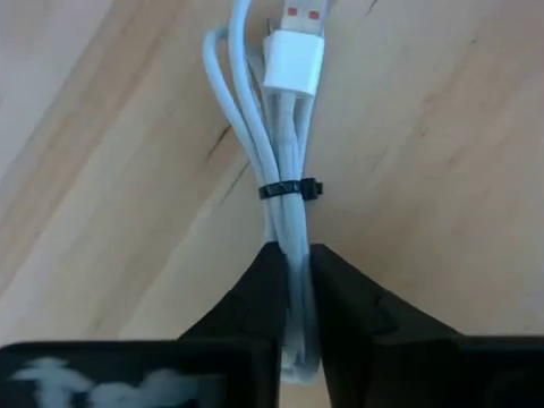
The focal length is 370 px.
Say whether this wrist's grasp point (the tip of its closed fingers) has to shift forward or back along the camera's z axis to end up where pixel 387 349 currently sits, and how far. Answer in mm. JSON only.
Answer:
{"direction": "back", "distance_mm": 52}

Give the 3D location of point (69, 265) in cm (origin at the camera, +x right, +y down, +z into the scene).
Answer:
(-6.7, 2.0, 12.1)

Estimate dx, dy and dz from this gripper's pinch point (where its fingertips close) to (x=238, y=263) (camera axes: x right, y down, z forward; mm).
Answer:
(-20, 0, 3)

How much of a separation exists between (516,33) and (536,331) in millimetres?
85

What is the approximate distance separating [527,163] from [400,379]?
0.270 feet

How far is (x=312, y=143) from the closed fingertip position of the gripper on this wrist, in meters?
0.037

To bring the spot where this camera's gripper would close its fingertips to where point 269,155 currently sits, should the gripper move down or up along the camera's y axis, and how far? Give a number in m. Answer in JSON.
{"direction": "up", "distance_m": 0.031}

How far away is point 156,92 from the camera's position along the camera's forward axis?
0.122 metres

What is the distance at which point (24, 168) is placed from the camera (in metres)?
0.127

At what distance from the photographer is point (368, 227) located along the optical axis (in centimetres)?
10.8

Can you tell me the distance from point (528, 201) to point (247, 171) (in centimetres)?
8.1

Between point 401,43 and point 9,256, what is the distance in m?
0.146

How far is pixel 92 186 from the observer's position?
12.2 cm

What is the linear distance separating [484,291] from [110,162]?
0.120 m

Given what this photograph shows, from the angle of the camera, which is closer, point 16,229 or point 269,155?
point 269,155

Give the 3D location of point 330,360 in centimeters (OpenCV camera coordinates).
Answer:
(1.4, 3.7, 8.8)

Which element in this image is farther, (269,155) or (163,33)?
(163,33)

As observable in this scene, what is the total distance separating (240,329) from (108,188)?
8.1 cm

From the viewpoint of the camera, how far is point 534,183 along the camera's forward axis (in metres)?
0.103

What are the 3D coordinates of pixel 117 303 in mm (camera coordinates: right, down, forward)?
(-49, 32, 117)

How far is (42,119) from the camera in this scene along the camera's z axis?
5.02 inches

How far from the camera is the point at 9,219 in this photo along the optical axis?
126mm

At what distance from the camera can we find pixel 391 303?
73mm

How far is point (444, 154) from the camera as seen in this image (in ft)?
0.353
